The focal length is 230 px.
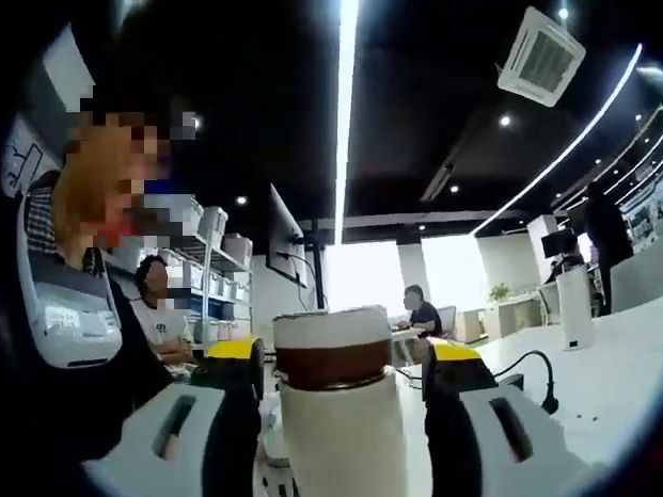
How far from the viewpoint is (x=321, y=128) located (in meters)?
2.288

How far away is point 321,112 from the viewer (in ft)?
6.810

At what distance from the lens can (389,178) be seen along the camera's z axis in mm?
3256

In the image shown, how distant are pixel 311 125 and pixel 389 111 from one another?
0.881 m

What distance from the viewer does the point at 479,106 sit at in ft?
5.922

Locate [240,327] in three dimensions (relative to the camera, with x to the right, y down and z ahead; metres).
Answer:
(-1.303, 1.145, 2.915)

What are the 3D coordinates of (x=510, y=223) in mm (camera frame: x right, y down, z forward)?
(4807, -629, 4638)

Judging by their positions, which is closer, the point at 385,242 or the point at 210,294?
the point at 210,294

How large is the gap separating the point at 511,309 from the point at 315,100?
4020 mm

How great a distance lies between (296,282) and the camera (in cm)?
104.0

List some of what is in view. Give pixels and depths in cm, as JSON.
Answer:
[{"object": "white cup lid", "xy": [333, 327], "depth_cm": 8.5}]

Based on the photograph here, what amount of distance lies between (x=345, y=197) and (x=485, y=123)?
2499 millimetres

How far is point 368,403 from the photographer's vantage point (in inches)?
3.04

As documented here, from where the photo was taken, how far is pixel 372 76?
1670 millimetres

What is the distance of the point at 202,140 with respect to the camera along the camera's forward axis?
2.191 metres

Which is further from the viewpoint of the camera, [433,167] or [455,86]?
[433,167]

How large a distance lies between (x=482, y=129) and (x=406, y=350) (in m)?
2.829

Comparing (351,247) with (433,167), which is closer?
(433,167)
